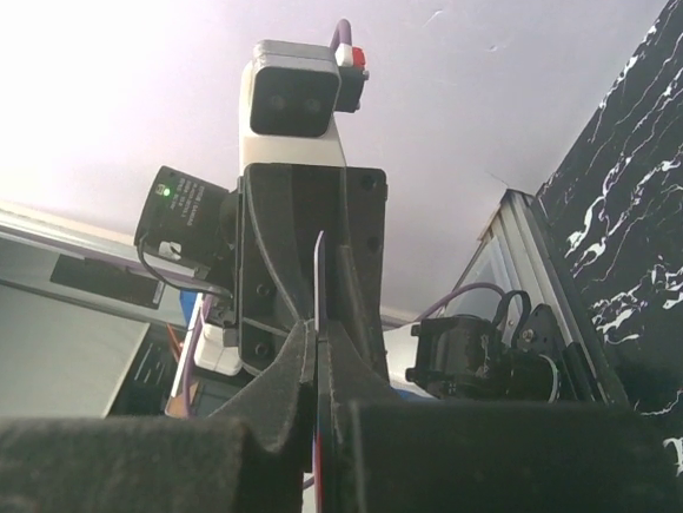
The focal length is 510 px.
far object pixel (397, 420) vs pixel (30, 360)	pixel (30, 360)
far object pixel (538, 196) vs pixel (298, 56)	pixel (538, 196)
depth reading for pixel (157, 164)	749 millimetres
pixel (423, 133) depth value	697 millimetres
